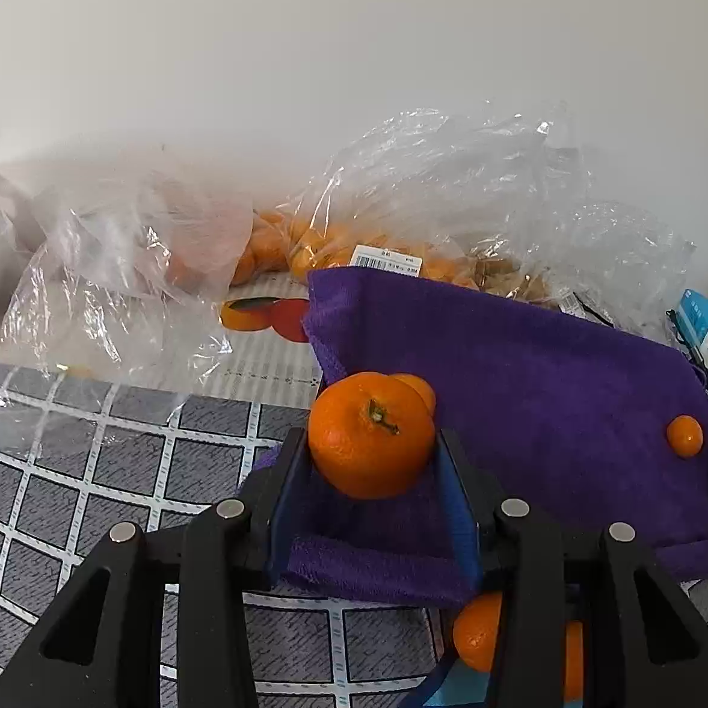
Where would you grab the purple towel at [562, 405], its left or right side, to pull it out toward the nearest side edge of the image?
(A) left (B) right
B
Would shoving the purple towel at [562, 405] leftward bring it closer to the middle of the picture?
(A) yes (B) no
A
